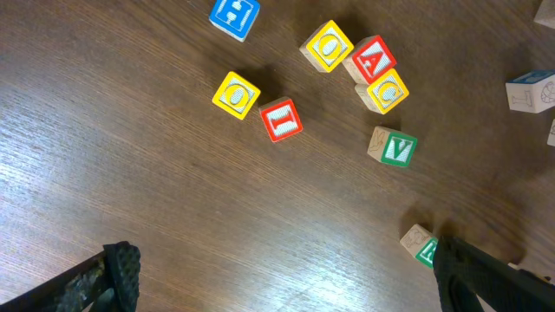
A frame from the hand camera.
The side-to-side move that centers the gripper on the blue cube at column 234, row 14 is 1.3 inches left.
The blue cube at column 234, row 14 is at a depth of 8.5 inches.
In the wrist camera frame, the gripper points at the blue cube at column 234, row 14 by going up.
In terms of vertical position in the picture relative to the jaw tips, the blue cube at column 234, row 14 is further up.
